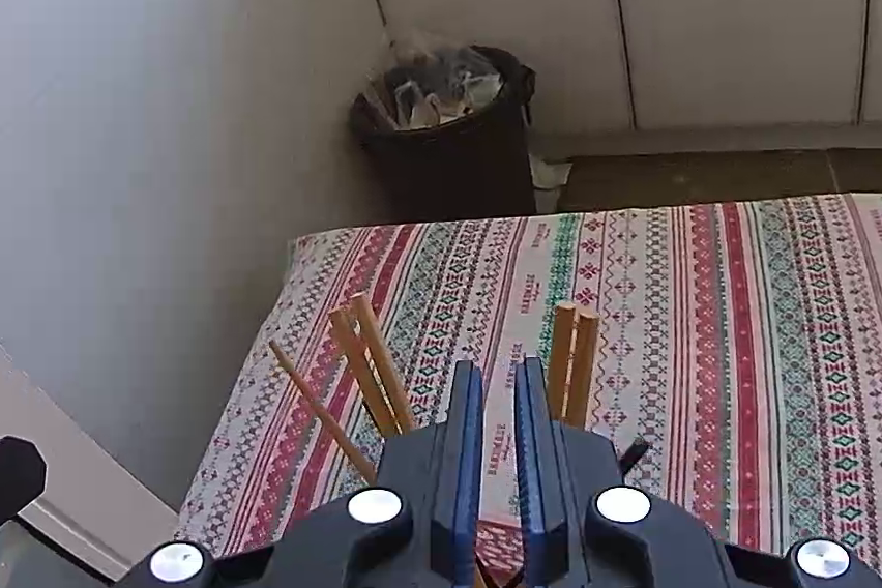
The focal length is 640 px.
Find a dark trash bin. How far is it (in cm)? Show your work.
Position in the image: (454, 171)
Endpoints: (356, 139), (526, 129)
Apparent span = √((526 - 356)² + (139 - 129)²) = 170 px
Physical span ≈ 24.8 cm
Depth = focal length · physical span / apparent span = 640 · 24.8 / 170 = 93.4 cm
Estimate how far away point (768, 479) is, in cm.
36.5
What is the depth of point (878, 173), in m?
0.987
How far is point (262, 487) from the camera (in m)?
0.436
